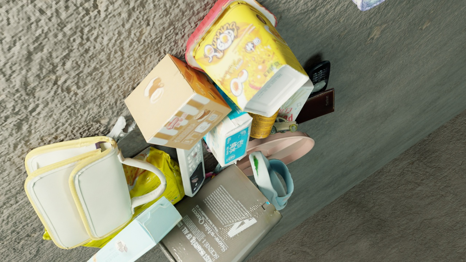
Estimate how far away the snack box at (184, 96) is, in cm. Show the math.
Edge pixels: (142, 135), (205, 75)
Physical size ≈ 12.0 cm
Apparent size = √((205 − 142)² + (135 − 75)²) = 87 px
Focal length ≈ 330 px
Distance from the camera = focal length × physical size ÷ apparent size = 330 × 12.0 ÷ 87 = 45.5 cm
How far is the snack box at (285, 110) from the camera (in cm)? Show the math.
Edge pixels: (251, 123), (312, 88)
Physical size ≈ 14.5 cm
Apparent size = √((312 − 251)² + (123 − 88)²) = 70 px
Distance from the camera = focal length × physical size ÷ apparent size = 330 × 14.5 ÷ 70 = 68.4 cm
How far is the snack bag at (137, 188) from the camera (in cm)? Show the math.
Edge pixels: (48, 240), (167, 153)
Physical size ≈ 27.4 cm
Apparent size = √((167 − 48)² + (240 − 153)²) = 147 px
Distance from the camera = focal length × physical size ÷ apparent size = 330 × 27.4 ÷ 147 = 61.5 cm
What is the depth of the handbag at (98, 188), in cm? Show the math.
Edge pixels: (24, 185), (166, 185)
Physical size ≈ 20.5 cm
Apparent size = 166 − 24 = 142 px
Distance from the camera = focal length × physical size ÷ apparent size = 330 × 20.5 ÷ 142 = 47.6 cm
